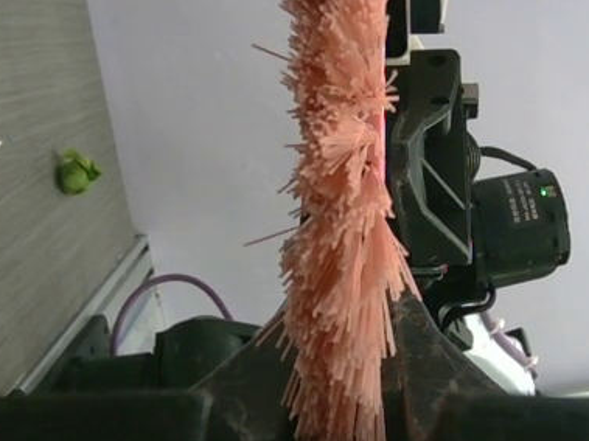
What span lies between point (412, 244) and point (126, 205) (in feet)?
1.87

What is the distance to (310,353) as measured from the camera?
3.20 inches

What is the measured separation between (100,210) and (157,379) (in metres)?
0.23

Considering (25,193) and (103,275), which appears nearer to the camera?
(25,193)

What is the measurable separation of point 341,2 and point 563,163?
0.79 m

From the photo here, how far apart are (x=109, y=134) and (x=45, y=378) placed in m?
0.31

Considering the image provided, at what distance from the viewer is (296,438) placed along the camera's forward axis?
79 mm

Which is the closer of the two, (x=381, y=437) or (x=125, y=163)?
(x=381, y=437)

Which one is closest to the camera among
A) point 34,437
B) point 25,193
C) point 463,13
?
point 34,437

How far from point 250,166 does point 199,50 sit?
0.14m

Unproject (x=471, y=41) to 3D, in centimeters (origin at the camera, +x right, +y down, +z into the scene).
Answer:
(20.3, -20.6, 74.9)

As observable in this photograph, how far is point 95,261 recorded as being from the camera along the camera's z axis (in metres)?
0.65

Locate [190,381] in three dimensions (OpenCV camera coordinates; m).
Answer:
(-0.073, 0.114, 0.489)

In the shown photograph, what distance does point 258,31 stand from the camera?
74.5 cm

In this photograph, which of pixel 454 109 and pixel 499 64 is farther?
pixel 499 64

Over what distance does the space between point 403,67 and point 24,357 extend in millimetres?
341

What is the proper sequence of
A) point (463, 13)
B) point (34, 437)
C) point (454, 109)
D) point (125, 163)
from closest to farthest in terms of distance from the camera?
1. point (34, 437)
2. point (454, 109)
3. point (463, 13)
4. point (125, 163)

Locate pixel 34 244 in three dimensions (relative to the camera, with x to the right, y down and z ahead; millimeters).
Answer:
(-192, 18, 522)

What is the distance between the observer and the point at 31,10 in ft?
1.88

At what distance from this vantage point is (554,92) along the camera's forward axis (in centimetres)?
76.6

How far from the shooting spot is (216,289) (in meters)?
0.83

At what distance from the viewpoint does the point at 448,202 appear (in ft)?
0.88

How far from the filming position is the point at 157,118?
0.77 metres
